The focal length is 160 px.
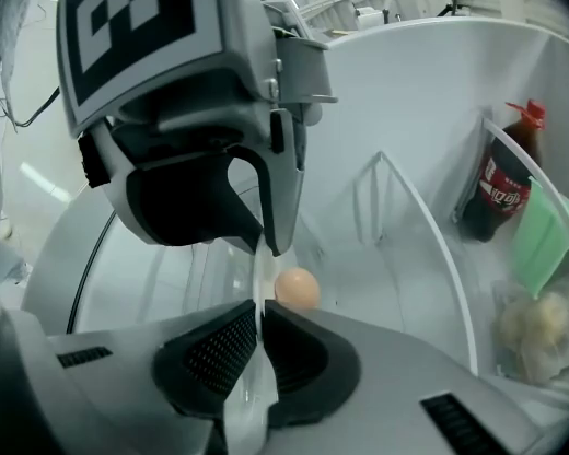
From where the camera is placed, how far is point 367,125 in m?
0.18

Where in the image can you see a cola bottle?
(502,189)

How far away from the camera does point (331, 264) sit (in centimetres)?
44.4

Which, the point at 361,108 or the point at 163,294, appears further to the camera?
the point at 163,294

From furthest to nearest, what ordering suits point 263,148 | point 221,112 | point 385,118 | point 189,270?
point 189,270
point 385,118
point 263,148
point 221,112

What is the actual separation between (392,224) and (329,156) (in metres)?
0.26

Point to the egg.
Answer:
[295,289]

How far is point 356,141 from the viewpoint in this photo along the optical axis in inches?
7.69

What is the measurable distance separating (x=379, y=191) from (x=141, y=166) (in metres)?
0.32

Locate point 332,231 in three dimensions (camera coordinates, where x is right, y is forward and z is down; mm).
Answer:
(108, 373, 9)

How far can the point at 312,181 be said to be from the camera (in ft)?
0.82

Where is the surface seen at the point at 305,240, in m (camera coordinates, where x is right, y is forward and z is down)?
(0.049, 0.379, 0.029)

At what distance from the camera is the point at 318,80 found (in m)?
0.07

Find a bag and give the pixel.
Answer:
[536, 333]

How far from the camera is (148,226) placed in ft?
0.24

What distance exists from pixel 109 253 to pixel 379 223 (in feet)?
1.53

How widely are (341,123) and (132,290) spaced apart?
0.32 meters

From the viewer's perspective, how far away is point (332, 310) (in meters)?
0.38

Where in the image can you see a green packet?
[550, 238]

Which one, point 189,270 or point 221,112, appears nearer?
point 221,112

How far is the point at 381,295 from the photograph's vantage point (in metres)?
0.36
